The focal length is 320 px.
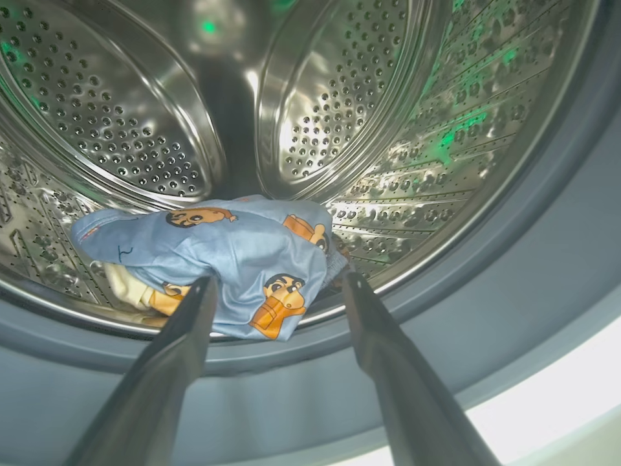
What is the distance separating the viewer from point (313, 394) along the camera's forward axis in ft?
0.58

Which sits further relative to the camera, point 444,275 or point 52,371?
point 444,275

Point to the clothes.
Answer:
(224, 258)

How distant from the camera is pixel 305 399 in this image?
0.18 meters

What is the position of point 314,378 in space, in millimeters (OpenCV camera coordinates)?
(2, 83, 182)

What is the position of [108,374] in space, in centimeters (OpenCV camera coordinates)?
(-10.3, 7.3, 15.4)

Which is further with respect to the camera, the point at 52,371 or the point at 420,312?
the point at 420,312

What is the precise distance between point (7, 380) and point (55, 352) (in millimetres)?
26

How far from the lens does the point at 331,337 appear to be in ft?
0.64

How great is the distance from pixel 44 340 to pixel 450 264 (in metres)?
0.22

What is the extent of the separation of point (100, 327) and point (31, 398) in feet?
0.16

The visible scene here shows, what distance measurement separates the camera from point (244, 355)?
19.0 cm

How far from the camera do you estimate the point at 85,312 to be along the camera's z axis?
171 millimetres

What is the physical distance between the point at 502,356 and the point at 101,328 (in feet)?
0.68

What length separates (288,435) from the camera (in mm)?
163

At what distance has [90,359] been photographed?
0.507ft

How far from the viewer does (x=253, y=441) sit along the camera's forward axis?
0.521ft

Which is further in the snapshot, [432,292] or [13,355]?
[432,292]
